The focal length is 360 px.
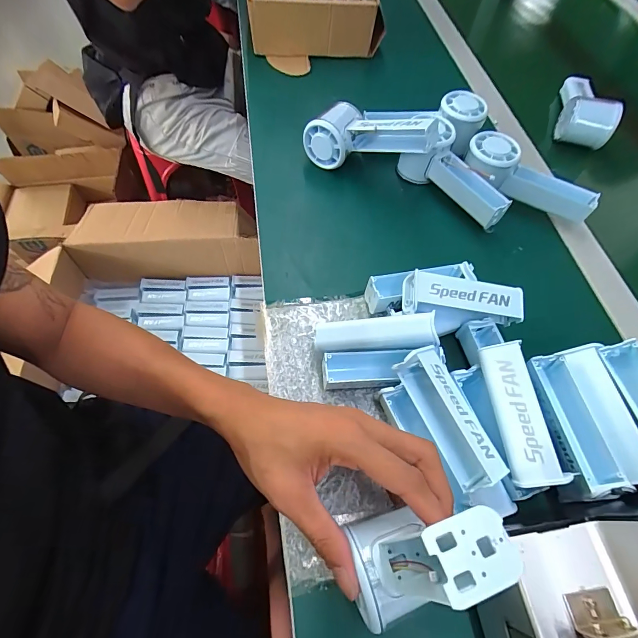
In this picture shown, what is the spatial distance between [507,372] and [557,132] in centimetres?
44.0

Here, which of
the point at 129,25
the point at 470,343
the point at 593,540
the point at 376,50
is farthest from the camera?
the point at 129,25

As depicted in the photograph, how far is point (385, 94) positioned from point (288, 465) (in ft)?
2.187

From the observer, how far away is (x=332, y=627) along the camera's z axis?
24.3 cm

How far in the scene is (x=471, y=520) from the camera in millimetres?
141

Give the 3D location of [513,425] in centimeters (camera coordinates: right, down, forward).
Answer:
(14.1, 7.7, 26.2)

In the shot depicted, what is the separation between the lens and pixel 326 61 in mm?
571

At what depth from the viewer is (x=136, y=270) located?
0.877 m

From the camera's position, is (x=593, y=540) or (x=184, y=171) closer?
(x=593, y=540)

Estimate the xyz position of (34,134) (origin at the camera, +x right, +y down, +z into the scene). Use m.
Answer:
(-0.960, -0.625, 1.225)

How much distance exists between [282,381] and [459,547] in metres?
0.205

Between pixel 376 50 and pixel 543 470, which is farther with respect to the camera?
pixel 376 50

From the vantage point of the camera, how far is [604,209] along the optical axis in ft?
4.871

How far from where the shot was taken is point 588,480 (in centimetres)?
24.4

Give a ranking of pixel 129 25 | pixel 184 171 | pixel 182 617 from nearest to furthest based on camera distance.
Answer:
pixel 182 617
pixel 129 25
pixel 184 171

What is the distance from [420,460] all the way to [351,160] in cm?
36.0

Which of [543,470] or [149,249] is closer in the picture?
[543,470]

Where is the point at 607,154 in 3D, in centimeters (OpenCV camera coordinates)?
(107.4, -61.3, 135.0)

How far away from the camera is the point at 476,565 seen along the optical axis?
5.24 inches

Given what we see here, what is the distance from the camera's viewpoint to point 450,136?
0.413 meters

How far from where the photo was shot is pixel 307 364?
0.326 meters

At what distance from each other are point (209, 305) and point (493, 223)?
64.2 cm

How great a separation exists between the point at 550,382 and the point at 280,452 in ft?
0.760
